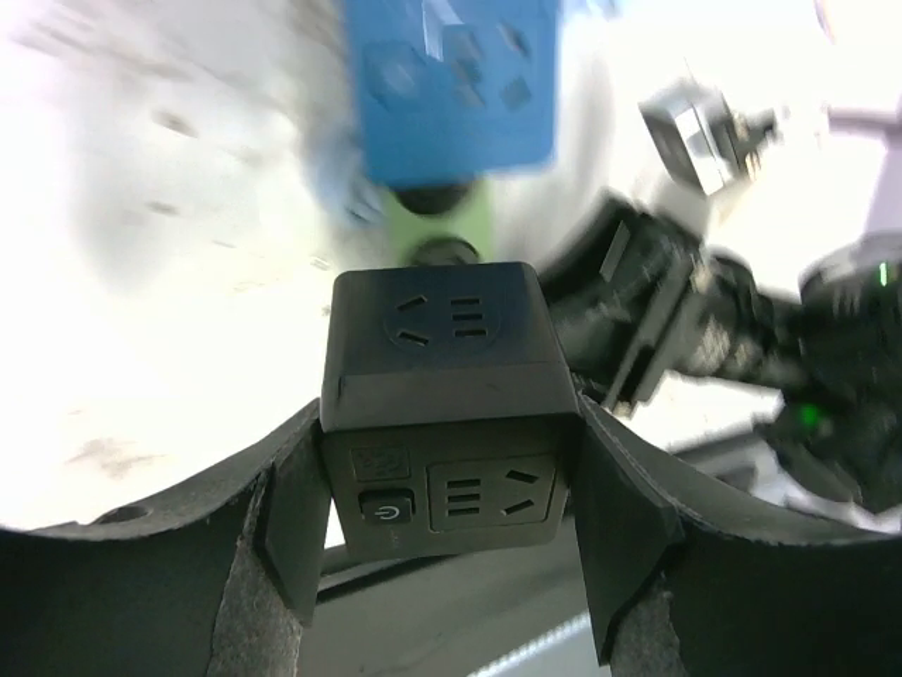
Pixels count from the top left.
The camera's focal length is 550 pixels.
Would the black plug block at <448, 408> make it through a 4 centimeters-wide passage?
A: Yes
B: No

B

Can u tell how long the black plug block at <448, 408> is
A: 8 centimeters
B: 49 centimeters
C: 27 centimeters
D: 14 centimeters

A

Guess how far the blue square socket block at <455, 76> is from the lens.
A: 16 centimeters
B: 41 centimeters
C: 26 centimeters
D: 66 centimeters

A

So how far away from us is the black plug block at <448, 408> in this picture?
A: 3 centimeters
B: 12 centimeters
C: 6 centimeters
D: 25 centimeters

B

